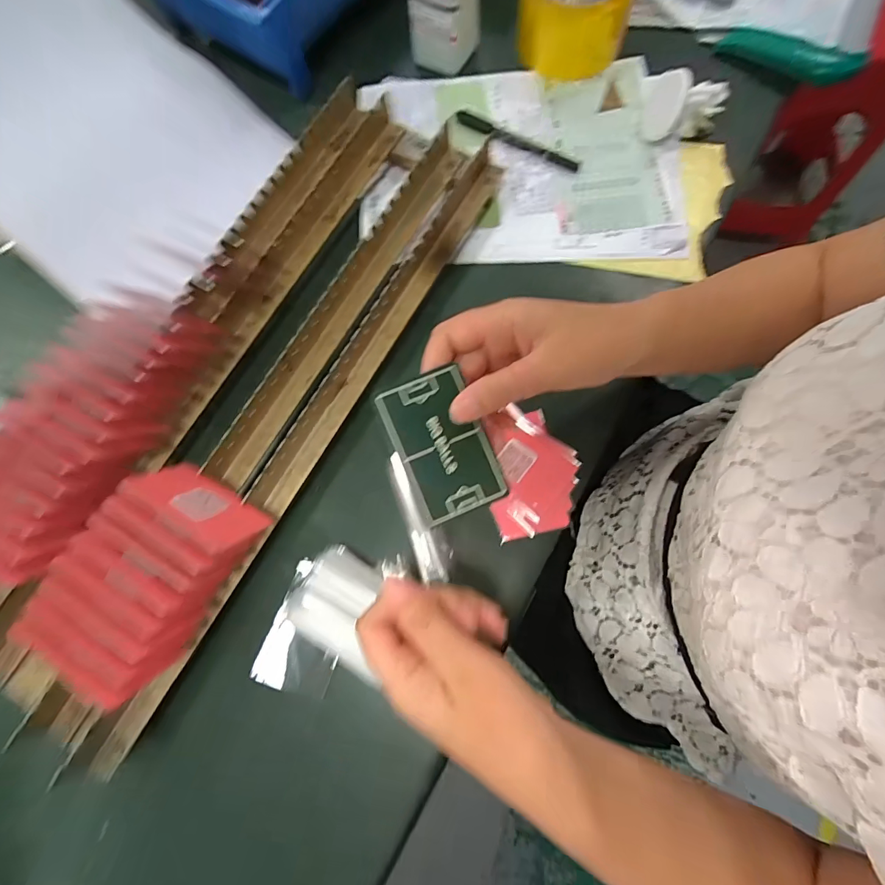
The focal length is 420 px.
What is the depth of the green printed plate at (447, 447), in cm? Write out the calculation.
Edges: (413, 379), (469, 512)
Real size across the line of sight ≈ 8.3 cm
Apparent size = √((469 - 413)² + (512 - 379)²) = 144 px
Distance from the camera = focal length × real size / apparent size = 420 × 8.3 / 144 = 24.2 cm
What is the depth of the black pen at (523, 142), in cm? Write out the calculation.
Edges: (454, 113), (578, 170)
Real size across the line of sight ≈ 13.3 cm
Apparent size = √((578 - 454)² + (170 - 113)²) = 136 px
Distance from the camera = focal length × real size / apparent size = 420 × 13.3 / 136 = 41.1 cm
